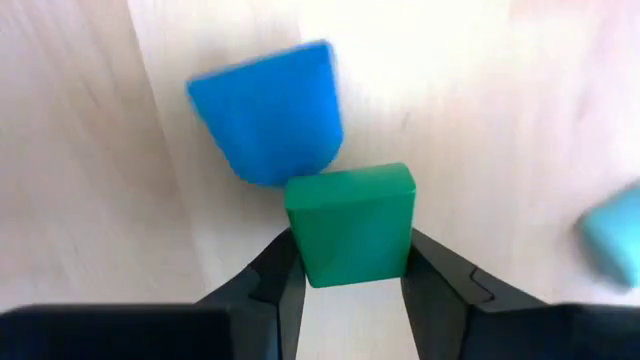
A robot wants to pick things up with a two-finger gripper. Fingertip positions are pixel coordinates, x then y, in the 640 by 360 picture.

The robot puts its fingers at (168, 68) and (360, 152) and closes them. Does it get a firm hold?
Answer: Yes

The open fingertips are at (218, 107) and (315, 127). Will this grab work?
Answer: No

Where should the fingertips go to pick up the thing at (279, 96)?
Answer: [[157, 90], [368, 141]]

